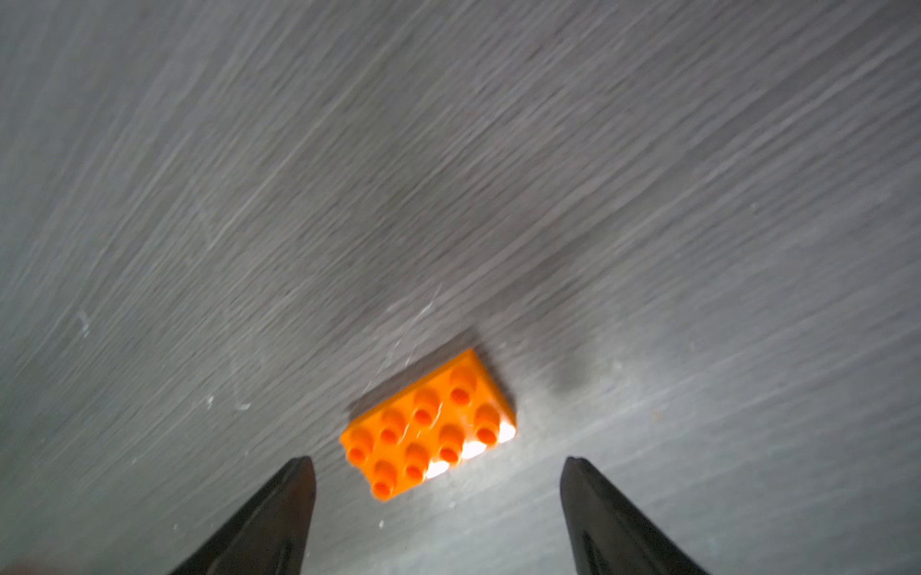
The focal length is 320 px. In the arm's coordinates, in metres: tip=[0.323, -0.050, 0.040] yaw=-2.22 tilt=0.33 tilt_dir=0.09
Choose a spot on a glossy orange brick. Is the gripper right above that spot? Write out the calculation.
Glossy orange brick: pixel (449, 418)
Spot straight below the gripper: (462, 432)
Error right in the image: about -0.005 m
Error up in the image: about 0.002 m
Image right, in the arm's axes = (cos(yaw), sin(yaw)) = (cos(-2.22), sin(-2.22)) = (-0.605, -0.797)
Image up, in the arm's axes = (-sin(yaw), cos(yaw)) = (0.797, -0.605)
Move = error right * image right + error up * image up = -0.005 * (-0.605, -0.797) + 0.002 * (0.797, -0.605) = (0.005, 0.003) m
Target = tip + move = (0.323, -0.050) + (0.005, 0.003) = (0.328, -0.047) m
Length of the move = sqrt(0.005^2 + 0.003^2) = 0.006 m
Lined up (within 0.02 m)? 0.006 < 0.02, so yes
